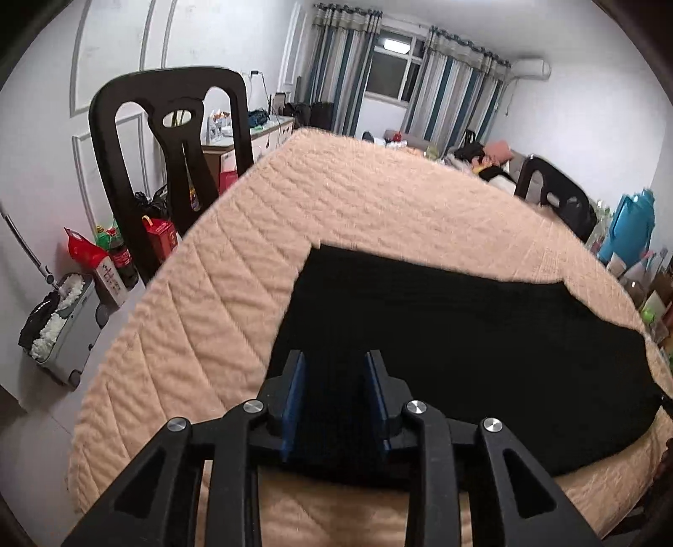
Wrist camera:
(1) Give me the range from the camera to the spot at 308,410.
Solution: Approx. 11.3 cm.
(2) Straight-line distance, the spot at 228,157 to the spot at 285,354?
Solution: Approx. 168.6 cm.
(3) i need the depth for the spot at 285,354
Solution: Approx. 13.5 cm.
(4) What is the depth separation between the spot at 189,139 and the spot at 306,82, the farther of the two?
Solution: Approx. 276.9 cm.
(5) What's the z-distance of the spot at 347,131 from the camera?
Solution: Approx. 367.6 cm.
